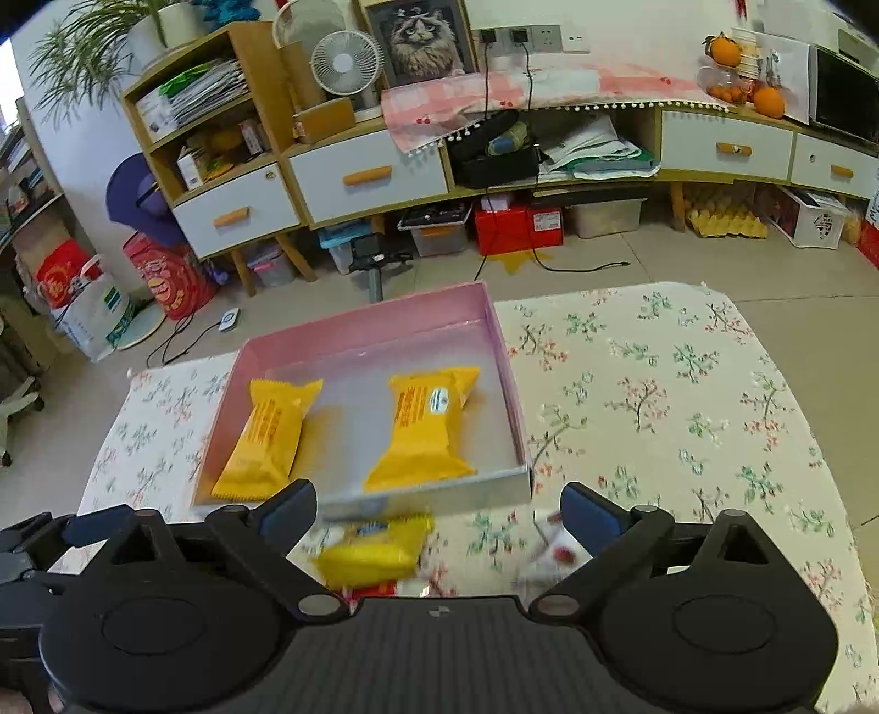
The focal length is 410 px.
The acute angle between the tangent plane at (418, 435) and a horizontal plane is 4 degrees.
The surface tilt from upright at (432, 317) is 6 degrees.
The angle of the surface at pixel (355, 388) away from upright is 88 degrees.
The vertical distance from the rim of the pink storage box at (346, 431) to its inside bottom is 4.6 centimetres.
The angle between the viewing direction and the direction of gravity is 47 degrees.
